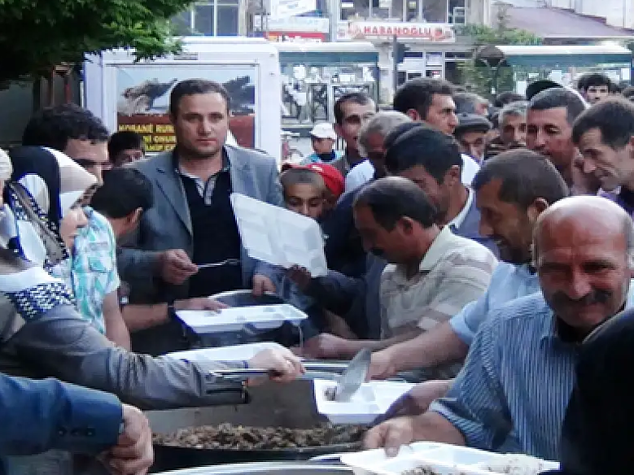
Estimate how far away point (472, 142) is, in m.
8.148
